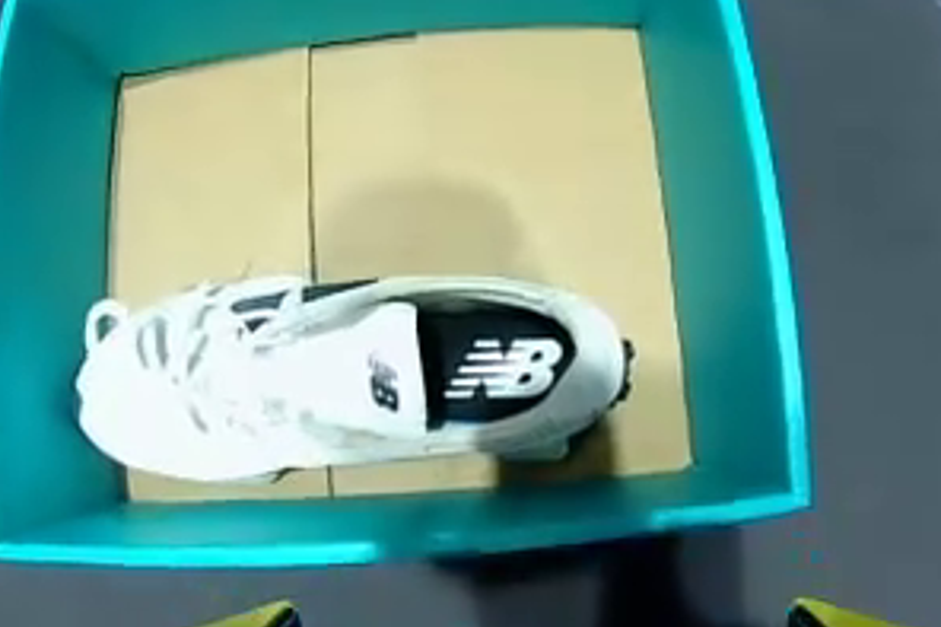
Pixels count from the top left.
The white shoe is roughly 81 mm across.
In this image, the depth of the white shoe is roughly 278 mm.
